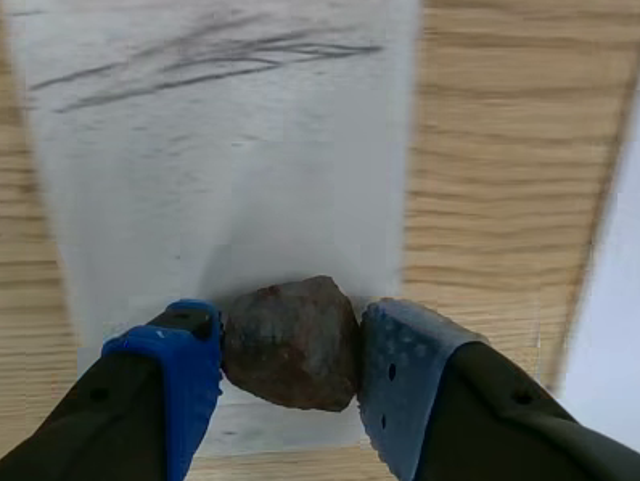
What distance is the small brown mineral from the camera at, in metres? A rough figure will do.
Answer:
About 0.13 m.
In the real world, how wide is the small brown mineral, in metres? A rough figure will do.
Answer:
About 0.03 m.
